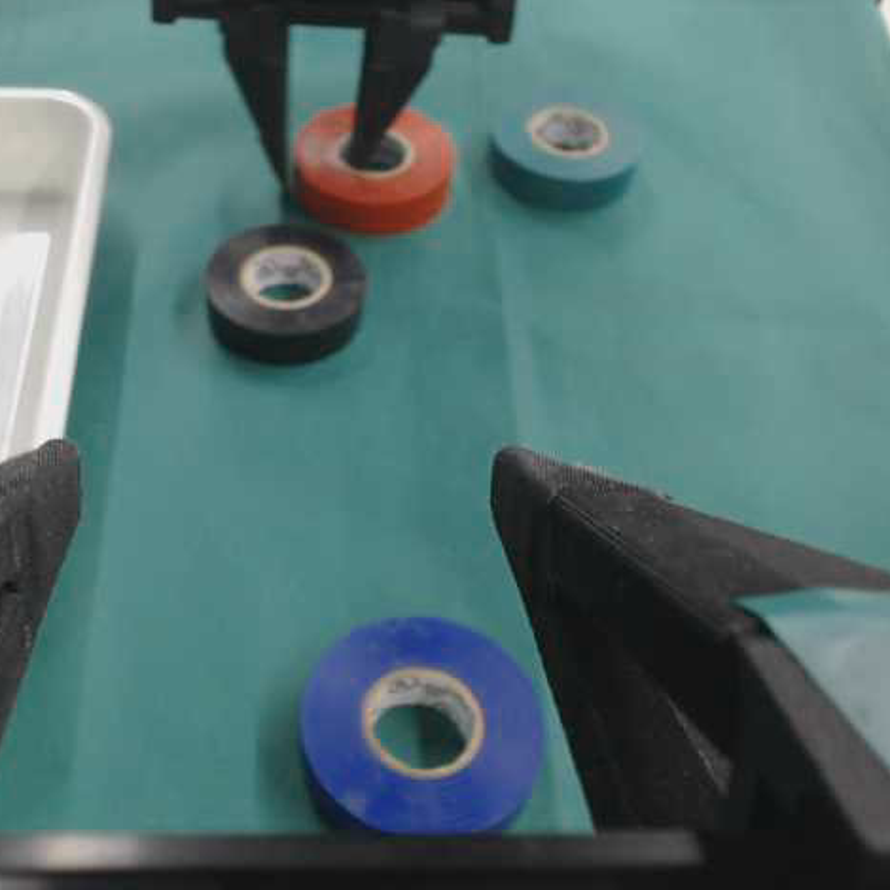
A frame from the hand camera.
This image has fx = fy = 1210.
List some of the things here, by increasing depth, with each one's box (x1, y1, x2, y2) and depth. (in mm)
- blue tape roll: [299, 617, 543, 833]; 384 mm
- black tape roll: [206, 225, 367, 364]; 509 mm
- blue tape roll: [492, 98, 640, 210]; 558 mm

